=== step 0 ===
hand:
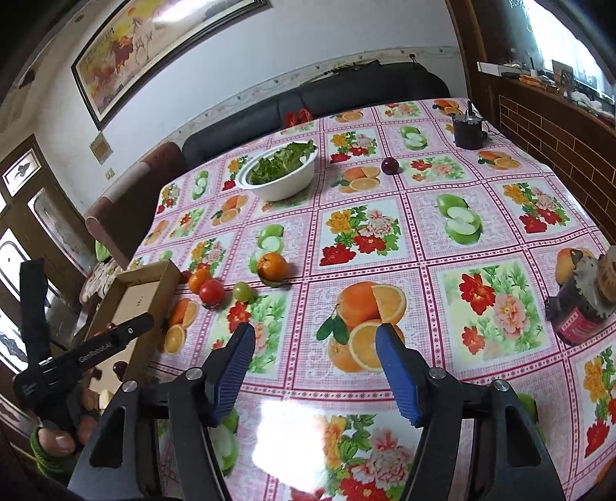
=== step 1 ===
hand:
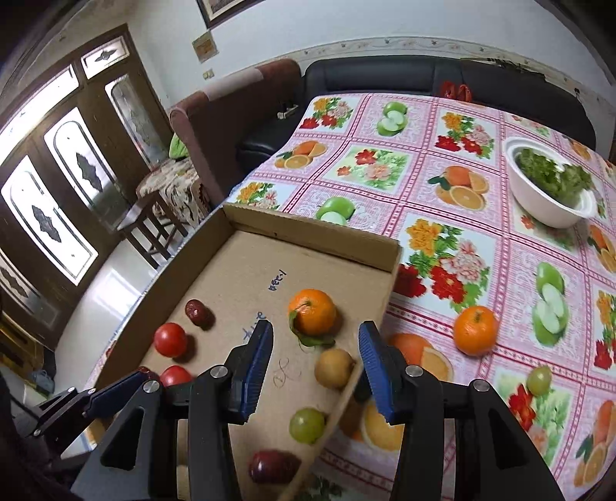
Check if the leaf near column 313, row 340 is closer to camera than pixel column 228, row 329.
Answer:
Yes
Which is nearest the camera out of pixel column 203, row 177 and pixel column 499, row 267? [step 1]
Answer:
Pixel column 499, row 267
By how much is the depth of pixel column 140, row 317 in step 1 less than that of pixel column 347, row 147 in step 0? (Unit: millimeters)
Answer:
230 millimeters
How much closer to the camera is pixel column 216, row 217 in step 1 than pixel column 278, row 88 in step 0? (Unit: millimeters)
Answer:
1027 millimeters
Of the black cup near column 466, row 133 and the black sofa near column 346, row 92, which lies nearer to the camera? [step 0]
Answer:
The black cup
